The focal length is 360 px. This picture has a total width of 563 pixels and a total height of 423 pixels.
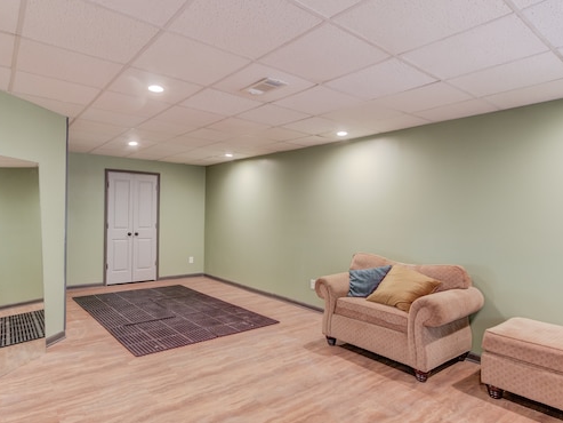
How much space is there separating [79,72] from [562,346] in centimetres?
394

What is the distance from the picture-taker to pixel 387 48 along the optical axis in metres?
2.26

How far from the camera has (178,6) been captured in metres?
1.76

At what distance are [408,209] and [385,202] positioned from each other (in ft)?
1.02

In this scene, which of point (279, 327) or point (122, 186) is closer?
point (279, 327)

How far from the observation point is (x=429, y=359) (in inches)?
122

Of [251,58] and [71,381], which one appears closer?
[251,58]

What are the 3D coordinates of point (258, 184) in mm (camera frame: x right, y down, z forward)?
(-414, -471, 6368)

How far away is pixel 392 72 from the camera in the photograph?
263 cm

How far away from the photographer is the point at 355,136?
4.73m

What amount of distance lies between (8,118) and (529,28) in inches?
150

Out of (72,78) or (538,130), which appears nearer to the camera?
(72,78)

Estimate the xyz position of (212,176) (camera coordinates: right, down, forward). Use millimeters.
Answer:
(-1447, -727, 7493)

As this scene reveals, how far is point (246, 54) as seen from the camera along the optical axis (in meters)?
2.30

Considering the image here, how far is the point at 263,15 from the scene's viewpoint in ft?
6.10

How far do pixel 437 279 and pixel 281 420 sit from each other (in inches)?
83.1

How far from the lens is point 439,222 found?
13.1 ft

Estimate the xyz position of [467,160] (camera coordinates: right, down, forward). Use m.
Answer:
(1.88, -0.51, 3.80)

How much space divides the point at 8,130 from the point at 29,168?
375mm

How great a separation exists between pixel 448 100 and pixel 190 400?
3.23 metres

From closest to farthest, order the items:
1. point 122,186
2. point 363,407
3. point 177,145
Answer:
point 363,407 → point 177,145 → point 122,186

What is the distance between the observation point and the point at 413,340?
312 cm

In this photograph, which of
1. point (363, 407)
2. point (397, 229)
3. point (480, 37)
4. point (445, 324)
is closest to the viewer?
point (480, 37)
